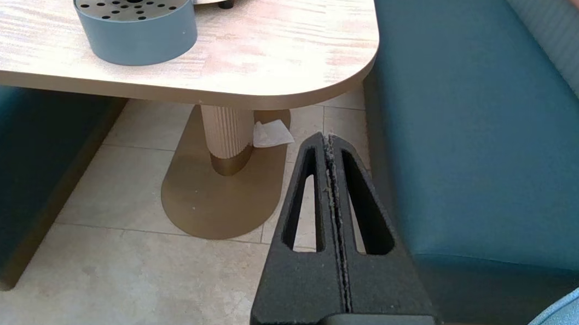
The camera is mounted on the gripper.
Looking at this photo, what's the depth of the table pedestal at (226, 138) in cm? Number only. 105.0
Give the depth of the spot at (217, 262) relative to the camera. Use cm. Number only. 98.0
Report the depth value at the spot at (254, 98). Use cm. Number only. 35.8
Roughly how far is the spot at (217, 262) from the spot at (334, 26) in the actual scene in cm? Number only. 74.0
